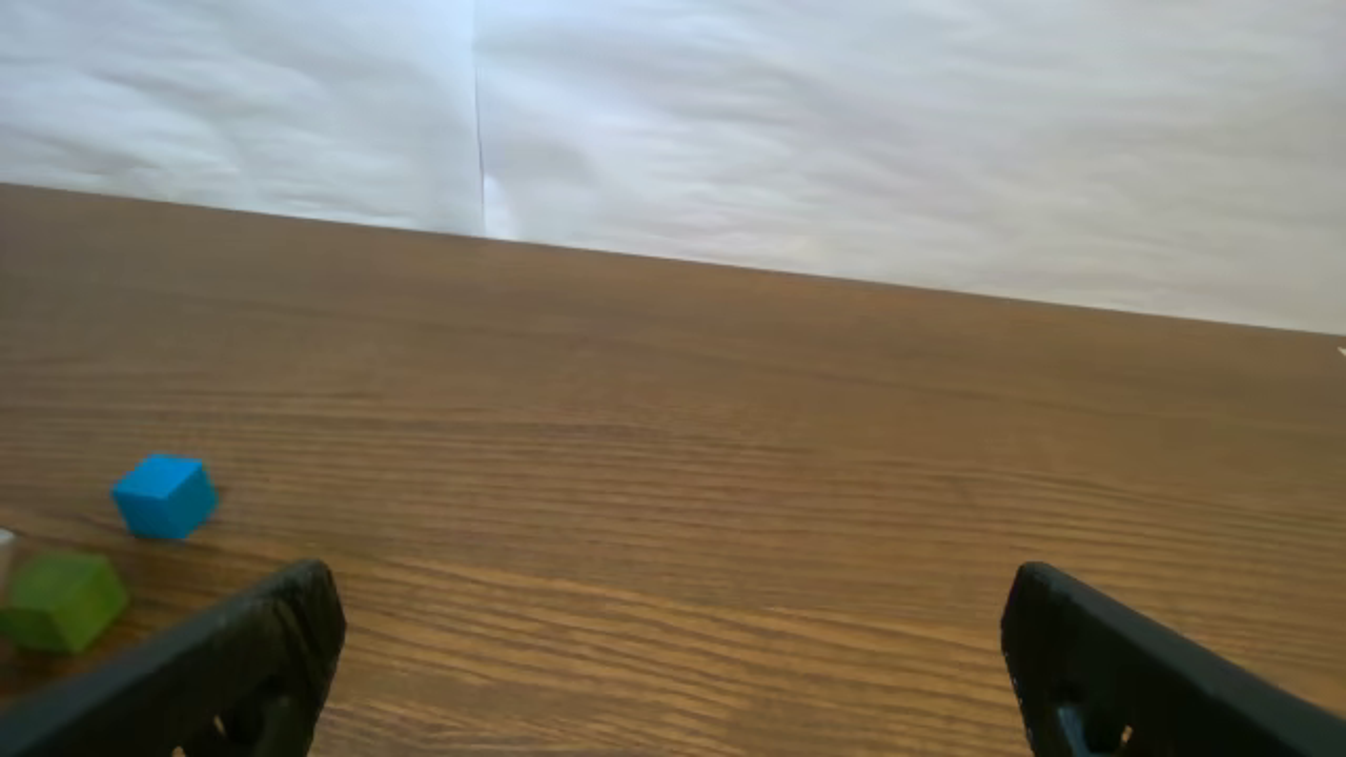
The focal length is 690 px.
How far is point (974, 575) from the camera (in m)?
0.337
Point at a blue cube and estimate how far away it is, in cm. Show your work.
Location: (165, 497)
Opposite edges: (147, 457), (184, 537)
Size in pixels = √((184 - 147)² + (537 - 457)²) = 88 px
True size ≈ 4.2 cm
Depth = focal length × true size / size in pixels = 690 × 4.2 / 88 = 32.9 cm
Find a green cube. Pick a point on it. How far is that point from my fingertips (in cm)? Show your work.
Where the fingertips would meet: at (671, 597), depth ≈ 9.9 cm
Green cube: at (68, 591), depth ≈ 25.7 cm
Ahead = object depth - fingertip depth = 25.7 - 9.9 = 15.8 cm
Right of the fingertips ≈ -22.7 cm
Down from the fingertips ≈ 4.7 cm
Distance = √(ahead² + right² + down²) = √(15.8² + (-22.7)² + 4.7²) = 28.1 cm
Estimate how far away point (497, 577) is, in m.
0.312
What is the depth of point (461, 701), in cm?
26.0
